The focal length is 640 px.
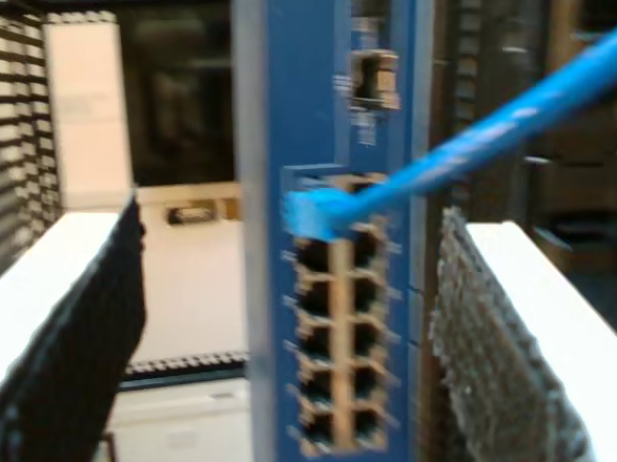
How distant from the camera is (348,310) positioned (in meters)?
0.193

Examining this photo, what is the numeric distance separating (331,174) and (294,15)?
0.044m

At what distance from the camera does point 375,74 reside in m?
0.179

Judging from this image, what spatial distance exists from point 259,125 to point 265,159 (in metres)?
0.011

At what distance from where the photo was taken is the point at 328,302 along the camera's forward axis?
0.192 meters

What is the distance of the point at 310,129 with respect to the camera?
7.05 inches

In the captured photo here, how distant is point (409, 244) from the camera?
7.38 inches

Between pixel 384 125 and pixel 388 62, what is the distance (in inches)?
0.68

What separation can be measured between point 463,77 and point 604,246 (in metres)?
0.063

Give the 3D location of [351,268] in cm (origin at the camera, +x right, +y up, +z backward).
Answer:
(1.3, -1.1, -18.9)

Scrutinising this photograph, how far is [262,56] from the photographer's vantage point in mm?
175

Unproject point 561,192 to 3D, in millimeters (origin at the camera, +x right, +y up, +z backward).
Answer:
(71, 11, -180)

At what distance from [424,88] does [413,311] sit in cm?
6.5

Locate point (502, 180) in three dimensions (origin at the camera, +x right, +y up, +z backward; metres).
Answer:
(0.054, 0.014, -0.179)

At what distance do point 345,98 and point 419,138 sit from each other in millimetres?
24

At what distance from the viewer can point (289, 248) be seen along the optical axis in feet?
0.613

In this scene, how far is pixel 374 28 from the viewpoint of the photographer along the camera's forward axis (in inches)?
6.94

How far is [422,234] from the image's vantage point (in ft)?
0.612
